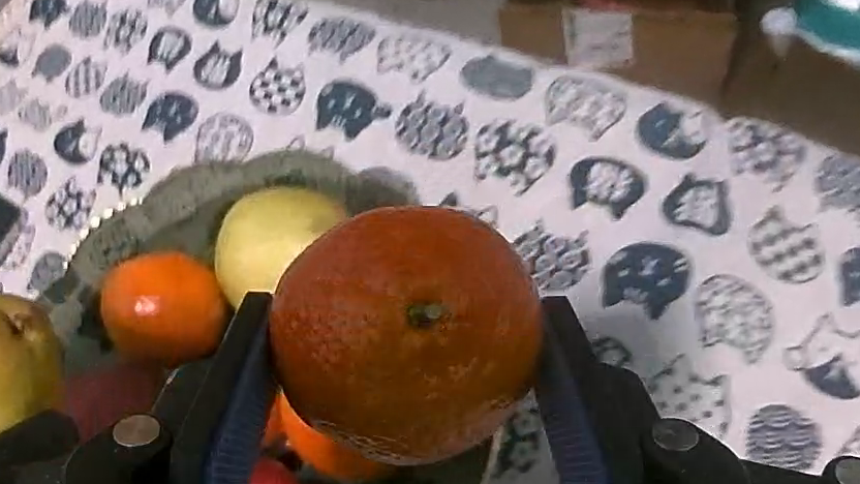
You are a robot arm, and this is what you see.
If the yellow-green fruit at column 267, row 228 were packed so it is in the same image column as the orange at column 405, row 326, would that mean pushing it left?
no

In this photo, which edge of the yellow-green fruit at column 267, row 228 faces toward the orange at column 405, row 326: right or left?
right

